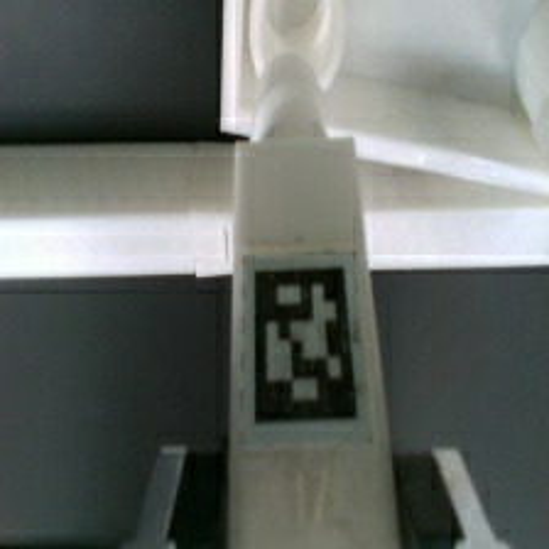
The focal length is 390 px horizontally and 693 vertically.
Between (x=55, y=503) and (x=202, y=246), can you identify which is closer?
(x=202, y=246)

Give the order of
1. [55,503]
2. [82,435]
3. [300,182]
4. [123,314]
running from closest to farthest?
[300,182]
[123,314]
[82,435]
[55,503]

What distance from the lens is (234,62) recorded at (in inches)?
5.26

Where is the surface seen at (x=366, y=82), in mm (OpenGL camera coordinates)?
(38, 46, -169)

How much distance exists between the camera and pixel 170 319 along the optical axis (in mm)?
235

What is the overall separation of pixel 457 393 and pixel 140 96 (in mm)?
227

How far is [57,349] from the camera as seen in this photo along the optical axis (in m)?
0.24

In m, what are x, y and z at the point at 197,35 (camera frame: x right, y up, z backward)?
(-0.034, 0.055, -0.163)

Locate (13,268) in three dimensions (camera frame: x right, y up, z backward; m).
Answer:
(-0.117, 0.000, -0.171)

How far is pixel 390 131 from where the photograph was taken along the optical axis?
15.4cm

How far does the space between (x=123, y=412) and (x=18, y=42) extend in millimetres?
155

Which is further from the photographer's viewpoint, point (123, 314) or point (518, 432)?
point (518, 432)

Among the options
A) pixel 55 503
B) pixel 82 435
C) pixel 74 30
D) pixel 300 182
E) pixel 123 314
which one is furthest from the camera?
pixel 55 503

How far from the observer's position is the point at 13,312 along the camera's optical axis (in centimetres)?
22.9

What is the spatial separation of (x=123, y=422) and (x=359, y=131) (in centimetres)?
21.1

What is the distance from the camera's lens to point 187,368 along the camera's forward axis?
0.834ft

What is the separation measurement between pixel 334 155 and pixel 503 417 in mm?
258

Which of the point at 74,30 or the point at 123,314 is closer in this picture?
the point at 74,30

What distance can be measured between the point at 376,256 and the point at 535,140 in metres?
0.07

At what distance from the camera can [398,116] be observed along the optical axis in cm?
16.0

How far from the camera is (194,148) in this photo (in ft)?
0.60

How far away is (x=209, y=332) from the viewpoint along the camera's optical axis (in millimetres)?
240

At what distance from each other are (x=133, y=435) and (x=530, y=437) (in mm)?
297
